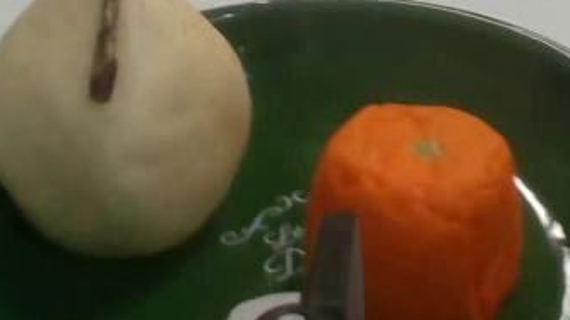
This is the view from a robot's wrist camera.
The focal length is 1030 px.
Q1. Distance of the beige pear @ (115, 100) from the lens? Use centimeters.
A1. 27.4 cm or so.

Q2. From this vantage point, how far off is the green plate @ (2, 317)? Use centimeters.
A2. It's about 28.6 cm away.

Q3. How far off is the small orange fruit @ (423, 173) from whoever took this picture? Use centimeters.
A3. 27.2 cm.

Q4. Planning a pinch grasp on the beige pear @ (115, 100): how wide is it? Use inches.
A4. Probably around 3.1 in.

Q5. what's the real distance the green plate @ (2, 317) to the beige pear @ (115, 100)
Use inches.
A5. roughly 2.8 in

